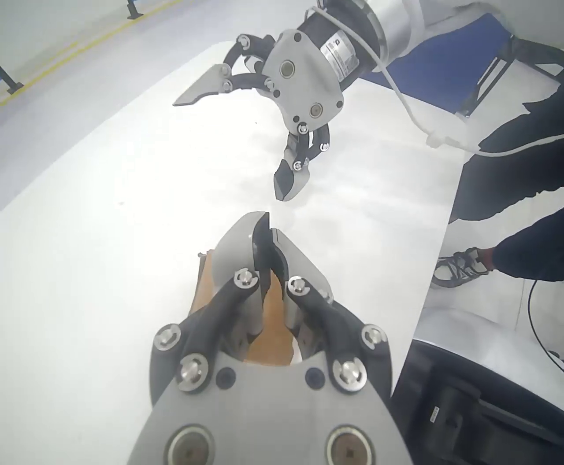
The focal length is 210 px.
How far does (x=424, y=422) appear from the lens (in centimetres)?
50.7

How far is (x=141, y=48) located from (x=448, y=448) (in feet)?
10.644

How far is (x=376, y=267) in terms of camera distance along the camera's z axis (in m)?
0.259

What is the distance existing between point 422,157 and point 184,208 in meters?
0.380

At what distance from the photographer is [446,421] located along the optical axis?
1.625ft

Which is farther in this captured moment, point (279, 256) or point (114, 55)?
point (114, 55)

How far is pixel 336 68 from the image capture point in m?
0.156

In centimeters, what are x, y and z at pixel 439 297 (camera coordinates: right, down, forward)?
(73.4, 28.8, 90.2)

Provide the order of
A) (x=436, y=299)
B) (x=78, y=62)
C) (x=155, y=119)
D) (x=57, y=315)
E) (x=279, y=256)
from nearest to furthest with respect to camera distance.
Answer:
(x=279, y=256) → (x=57, y=315) → (x=155, y=119) → (x=436, y=299) → (x=78, y=62)

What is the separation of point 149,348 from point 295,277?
223 millimetres

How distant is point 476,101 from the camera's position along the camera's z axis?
54.06 inches

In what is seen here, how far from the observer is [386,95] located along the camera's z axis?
1.311ft

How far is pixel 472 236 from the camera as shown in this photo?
0.989m

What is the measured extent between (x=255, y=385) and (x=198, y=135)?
39.0 centimetres

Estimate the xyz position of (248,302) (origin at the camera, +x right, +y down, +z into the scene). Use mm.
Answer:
(-10, 28, 84)

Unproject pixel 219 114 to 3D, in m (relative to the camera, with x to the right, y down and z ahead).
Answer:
(-0.099, -0.217, 0.382)

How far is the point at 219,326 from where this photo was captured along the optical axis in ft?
0.230

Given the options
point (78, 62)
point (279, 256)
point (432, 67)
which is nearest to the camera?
point (279, 256)

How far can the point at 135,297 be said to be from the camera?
0.248 metres

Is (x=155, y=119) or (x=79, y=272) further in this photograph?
(x=155, y=119)

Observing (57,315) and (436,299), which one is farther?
(436,299)

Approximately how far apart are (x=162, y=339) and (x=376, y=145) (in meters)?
0.391

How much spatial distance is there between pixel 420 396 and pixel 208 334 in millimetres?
758
